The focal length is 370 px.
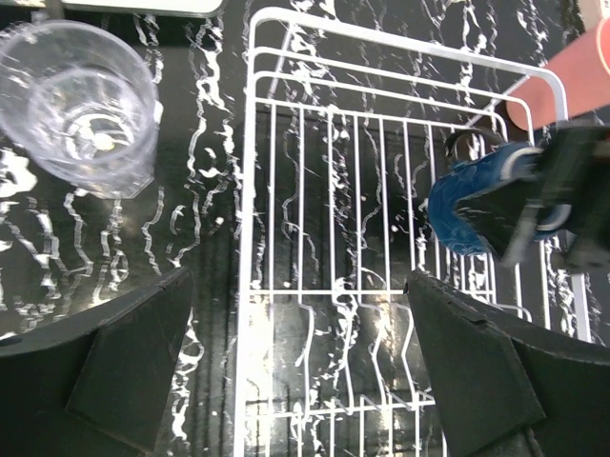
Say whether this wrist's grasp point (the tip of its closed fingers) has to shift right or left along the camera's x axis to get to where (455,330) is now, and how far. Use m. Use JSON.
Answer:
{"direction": "right", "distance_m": 0.045}

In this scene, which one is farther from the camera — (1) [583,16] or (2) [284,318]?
(1) [583,16]

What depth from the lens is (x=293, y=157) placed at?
38.9 cm

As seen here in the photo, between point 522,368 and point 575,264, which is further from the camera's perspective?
point 575,264

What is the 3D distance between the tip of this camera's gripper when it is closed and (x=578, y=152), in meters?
0.180

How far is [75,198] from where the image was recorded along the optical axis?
323mm

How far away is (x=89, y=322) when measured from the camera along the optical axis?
0.290ft

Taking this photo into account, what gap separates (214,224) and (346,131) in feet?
0.581

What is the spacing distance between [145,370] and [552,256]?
1.678 ft

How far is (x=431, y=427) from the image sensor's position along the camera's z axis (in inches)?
15.25

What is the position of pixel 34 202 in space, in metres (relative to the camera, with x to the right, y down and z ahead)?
(-0.232, -0.025, 0.313)

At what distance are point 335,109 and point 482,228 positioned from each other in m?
0.209

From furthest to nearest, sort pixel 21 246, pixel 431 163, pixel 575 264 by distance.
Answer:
pixel 431 163
pixel 21 246
pixel 575 264

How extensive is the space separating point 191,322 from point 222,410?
0.277 ft

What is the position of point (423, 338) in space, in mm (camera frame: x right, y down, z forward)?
(42, 38, 133)

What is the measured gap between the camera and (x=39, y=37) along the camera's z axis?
0.673 feet

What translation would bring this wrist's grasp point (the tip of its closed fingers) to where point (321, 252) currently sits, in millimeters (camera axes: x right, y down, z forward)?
(18, 2, 233)

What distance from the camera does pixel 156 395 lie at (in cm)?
11.4

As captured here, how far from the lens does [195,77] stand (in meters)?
0.371

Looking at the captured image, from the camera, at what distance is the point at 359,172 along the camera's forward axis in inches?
16.10

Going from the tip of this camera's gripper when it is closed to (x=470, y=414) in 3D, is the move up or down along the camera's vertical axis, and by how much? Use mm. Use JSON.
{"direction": "down", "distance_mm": 29}

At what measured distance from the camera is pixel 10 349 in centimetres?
6.7

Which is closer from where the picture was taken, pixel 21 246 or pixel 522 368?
pixel 522 368

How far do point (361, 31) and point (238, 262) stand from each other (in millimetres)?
227

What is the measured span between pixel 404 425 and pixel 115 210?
352mm

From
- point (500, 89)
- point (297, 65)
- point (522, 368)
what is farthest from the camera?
point (500, 89)

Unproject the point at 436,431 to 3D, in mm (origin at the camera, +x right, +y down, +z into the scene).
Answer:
(137, 211, 389)
